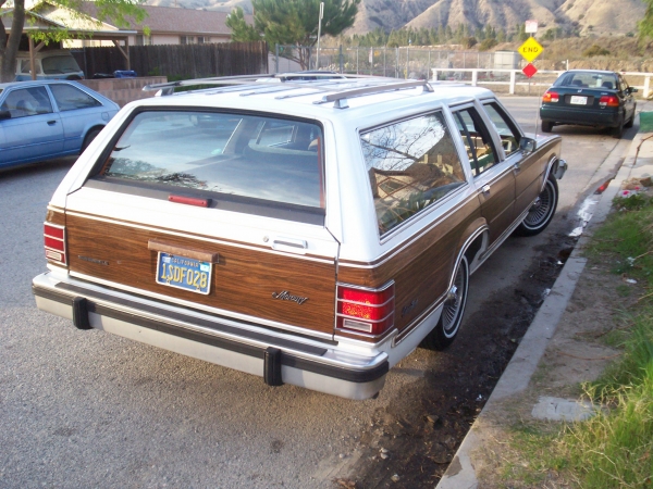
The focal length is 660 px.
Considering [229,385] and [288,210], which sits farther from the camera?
[229,385]

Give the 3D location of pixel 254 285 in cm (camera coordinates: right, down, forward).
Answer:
(-36, 21, 333)

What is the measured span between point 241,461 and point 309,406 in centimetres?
66

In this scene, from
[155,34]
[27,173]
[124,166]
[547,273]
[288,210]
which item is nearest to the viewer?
[288,210]

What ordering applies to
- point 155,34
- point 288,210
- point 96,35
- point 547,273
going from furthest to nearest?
1. point 155,34
2. point 96,35
3. point 547,273
4. point 288,210

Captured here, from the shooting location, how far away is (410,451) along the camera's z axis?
3.58 m

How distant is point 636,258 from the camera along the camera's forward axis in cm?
591

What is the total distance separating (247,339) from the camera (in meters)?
3.34

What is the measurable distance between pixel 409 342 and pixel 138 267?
1.55 m

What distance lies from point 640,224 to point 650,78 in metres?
24.4

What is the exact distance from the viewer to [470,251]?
488cm

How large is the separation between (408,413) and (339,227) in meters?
1.42

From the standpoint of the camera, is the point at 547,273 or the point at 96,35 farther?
the point at 96,35

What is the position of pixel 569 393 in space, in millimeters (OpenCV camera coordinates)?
(1410, 868, 3832)

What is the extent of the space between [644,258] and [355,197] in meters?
3.84

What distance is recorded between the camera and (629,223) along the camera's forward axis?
6.88m

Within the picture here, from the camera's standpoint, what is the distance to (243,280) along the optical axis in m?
3.36

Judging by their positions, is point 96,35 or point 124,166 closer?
point 124,166

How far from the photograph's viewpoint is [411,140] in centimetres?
407

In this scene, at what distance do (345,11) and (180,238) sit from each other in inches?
1401

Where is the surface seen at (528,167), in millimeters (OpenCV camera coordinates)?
(1890, -718, 6188)

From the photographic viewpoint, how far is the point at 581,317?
4.96 m

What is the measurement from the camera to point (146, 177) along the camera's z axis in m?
3.83
